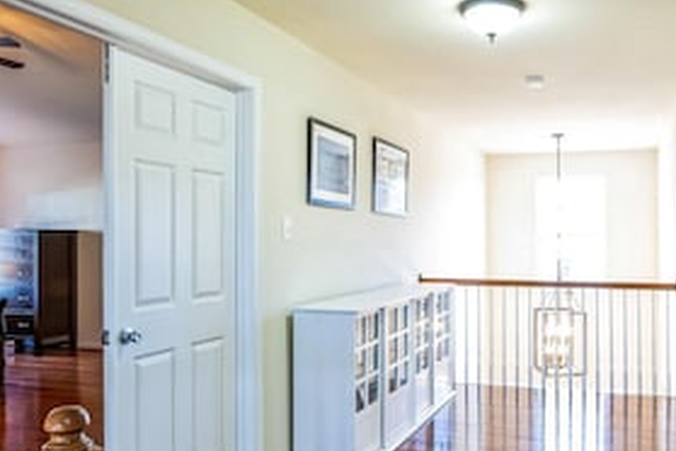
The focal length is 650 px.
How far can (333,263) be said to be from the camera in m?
4.18

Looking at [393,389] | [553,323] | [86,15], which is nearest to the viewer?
[86,15]

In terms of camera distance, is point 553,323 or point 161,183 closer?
point 161,183

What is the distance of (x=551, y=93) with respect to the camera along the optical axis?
4.86 m

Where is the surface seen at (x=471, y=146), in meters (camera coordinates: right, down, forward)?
(1.56, -0.88, 7.39)

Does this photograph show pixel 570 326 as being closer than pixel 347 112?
No

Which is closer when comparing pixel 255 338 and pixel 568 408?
pixel 255 338

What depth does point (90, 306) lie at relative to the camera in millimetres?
8700

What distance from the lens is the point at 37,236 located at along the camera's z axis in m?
8.32

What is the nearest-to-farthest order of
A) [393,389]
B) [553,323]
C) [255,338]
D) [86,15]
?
1. [86,15]
2. [255,338]
3. [393,389]
4. [553,323]

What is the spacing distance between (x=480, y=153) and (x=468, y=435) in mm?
4551

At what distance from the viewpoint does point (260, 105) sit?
11.2 ft

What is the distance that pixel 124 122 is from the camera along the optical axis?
2.75 metres

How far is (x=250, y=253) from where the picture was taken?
10.9 ft

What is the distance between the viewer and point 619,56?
386 cm

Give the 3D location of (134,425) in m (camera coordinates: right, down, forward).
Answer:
(-0.79, 0.81, 2.72)

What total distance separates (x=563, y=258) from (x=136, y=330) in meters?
6.44

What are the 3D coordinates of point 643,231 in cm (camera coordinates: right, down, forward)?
(377, 7, 754)

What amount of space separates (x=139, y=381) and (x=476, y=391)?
11.5 ft

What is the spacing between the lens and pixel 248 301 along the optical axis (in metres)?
3.32

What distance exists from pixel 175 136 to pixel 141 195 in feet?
1.09

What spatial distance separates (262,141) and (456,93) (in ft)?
6.83

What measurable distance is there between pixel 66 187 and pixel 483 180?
524cm
